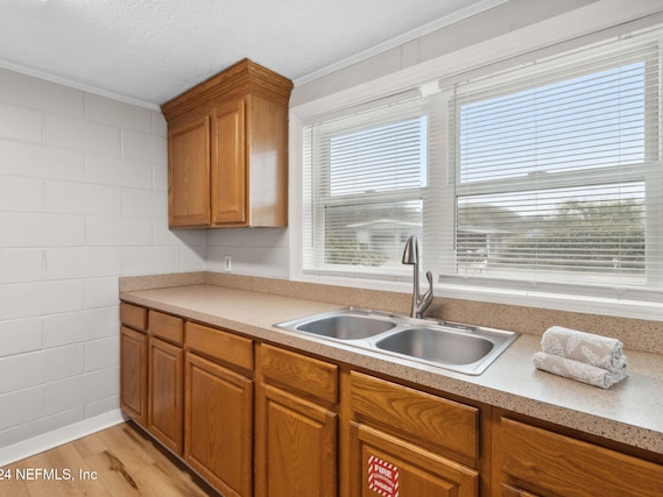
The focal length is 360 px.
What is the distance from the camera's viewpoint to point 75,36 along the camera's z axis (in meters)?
1.81

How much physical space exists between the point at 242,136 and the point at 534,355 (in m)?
1.88

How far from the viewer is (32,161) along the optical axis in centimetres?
217

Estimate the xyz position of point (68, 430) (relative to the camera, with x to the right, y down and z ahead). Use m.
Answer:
(-1.67, 1.15, 2.30)

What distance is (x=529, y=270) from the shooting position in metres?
1.45

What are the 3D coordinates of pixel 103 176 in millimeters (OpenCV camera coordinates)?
(-1547, -490, 2456)

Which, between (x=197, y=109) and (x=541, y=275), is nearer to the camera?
(x=541, y=275)

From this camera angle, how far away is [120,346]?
2.53 meters

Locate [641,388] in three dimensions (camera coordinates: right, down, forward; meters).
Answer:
(0.80, 0.36, 0.90)

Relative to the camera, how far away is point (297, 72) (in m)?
2.17

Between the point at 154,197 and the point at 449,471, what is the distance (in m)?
2.60

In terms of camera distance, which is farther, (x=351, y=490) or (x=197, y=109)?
(x=197, y=109)

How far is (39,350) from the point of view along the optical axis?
2201 mm

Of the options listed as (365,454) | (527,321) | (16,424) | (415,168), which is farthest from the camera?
(16,424)

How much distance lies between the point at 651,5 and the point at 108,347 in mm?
3283

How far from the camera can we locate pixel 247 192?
2.14m

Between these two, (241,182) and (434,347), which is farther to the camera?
(241,182)

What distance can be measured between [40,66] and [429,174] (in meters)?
2.33

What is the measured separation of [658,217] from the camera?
46.7 inches

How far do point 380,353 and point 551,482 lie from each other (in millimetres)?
542

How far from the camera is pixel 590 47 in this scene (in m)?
1.30

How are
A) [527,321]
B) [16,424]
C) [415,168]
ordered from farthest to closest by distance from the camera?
[16,424] → [415,168] → [527,321]

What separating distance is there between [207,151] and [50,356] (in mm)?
1606
